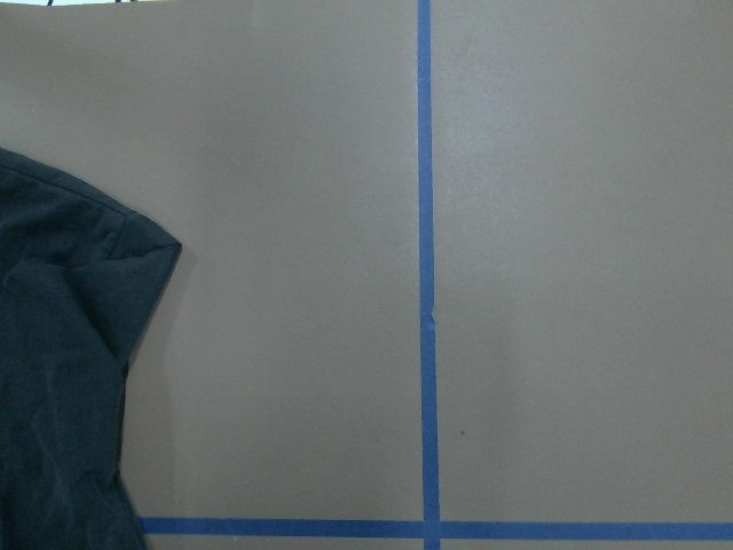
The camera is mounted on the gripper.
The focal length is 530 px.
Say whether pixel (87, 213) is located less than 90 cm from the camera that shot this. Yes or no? yes
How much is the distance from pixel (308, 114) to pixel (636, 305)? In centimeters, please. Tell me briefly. ~27.0 cm
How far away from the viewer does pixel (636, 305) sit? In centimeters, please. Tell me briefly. Roughly 35.0 cm.
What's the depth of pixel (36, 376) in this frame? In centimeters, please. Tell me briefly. Close to 36.0 cm.
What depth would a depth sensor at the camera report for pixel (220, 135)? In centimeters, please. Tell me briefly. Close to 40.4 cm.
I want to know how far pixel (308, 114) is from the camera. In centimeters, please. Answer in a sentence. Pixel (308, 114) sits about 40.4 cm away.
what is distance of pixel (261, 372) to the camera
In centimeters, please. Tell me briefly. Close to 35.4 cm.
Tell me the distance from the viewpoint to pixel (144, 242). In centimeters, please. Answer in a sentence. It's about 37.9 cm away.
